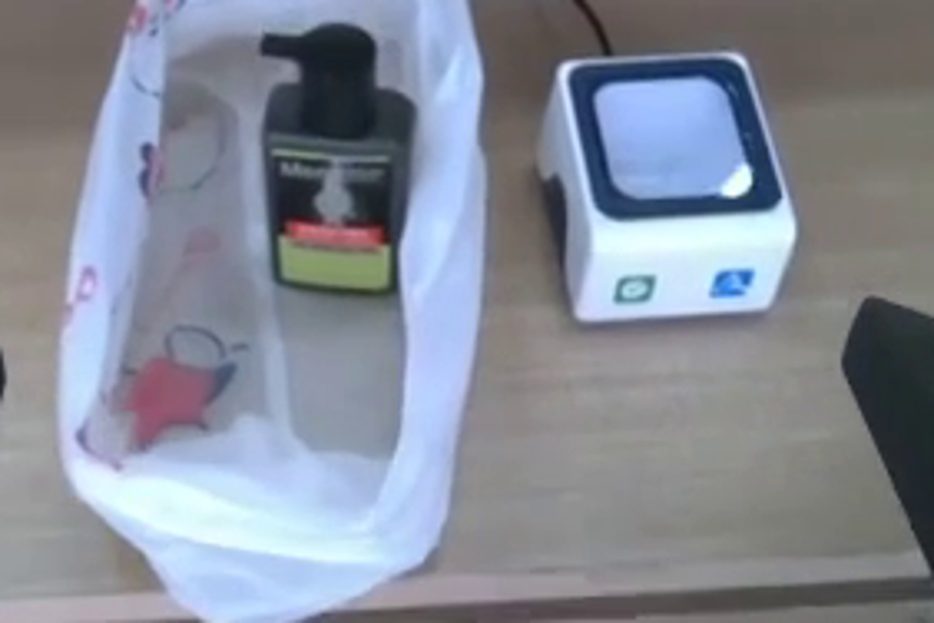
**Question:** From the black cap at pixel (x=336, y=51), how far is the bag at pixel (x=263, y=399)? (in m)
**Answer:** 0.155 m

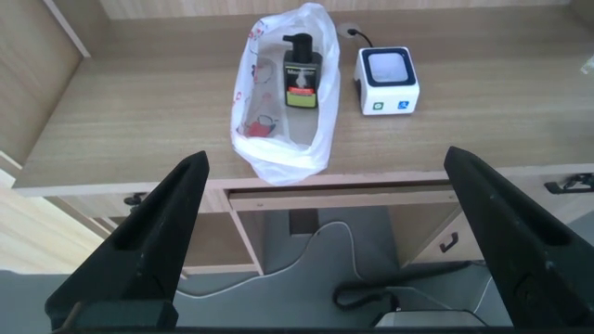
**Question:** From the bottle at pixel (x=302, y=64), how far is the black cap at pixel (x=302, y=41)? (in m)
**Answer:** 0.037 m

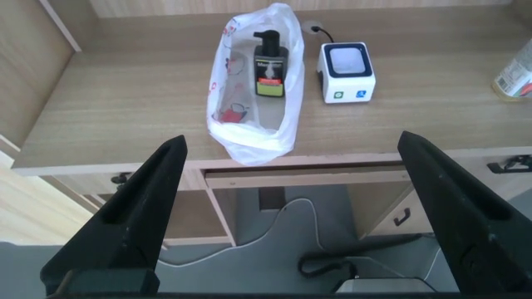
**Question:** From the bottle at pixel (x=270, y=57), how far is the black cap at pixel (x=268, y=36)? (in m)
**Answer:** 0.038 m

